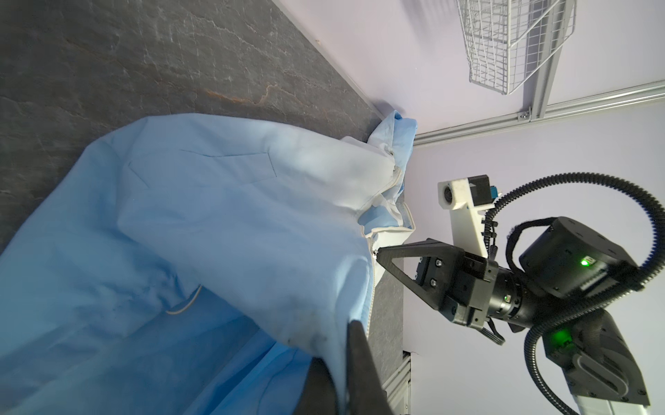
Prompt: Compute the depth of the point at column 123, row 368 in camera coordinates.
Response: 206 mm

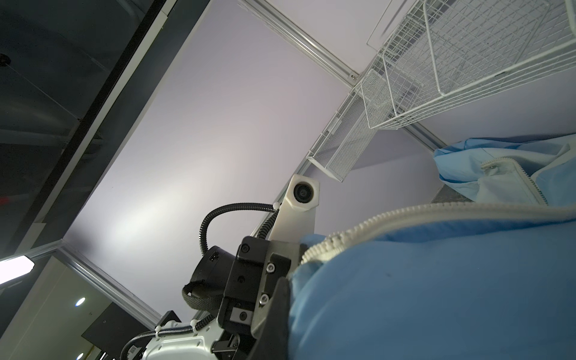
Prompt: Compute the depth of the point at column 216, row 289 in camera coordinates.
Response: 228 mm

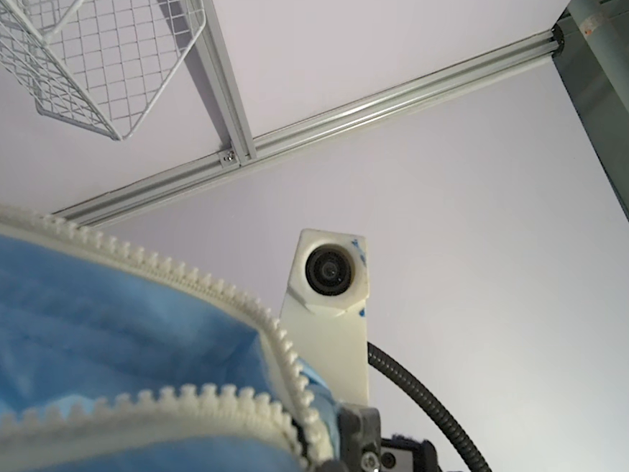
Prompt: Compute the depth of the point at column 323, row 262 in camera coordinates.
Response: 210 mm

